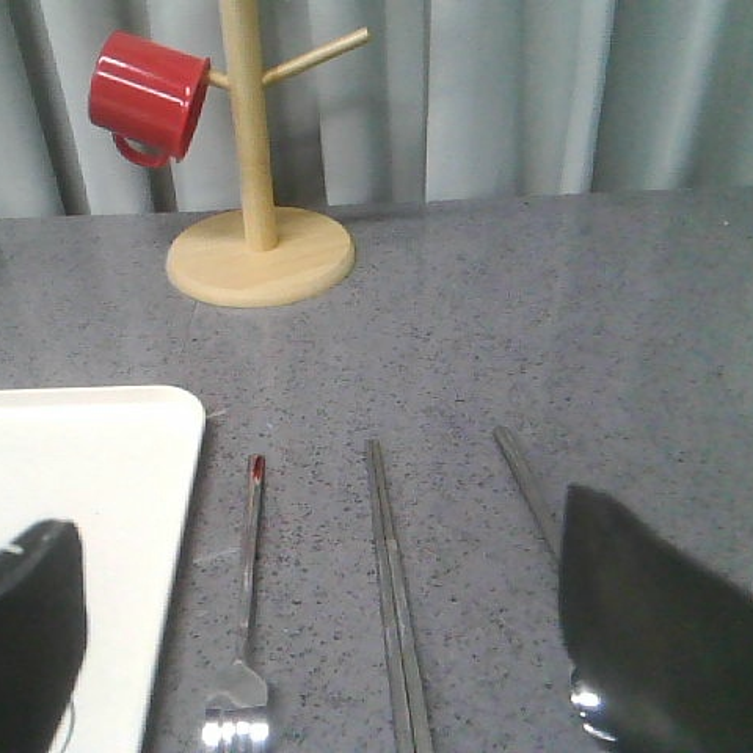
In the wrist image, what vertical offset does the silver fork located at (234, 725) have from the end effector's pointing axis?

down 0.171 m

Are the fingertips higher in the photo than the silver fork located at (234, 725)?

yes

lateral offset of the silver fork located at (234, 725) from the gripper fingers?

left 0.034 m

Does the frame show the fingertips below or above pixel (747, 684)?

above

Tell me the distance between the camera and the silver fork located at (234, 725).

0.305 m

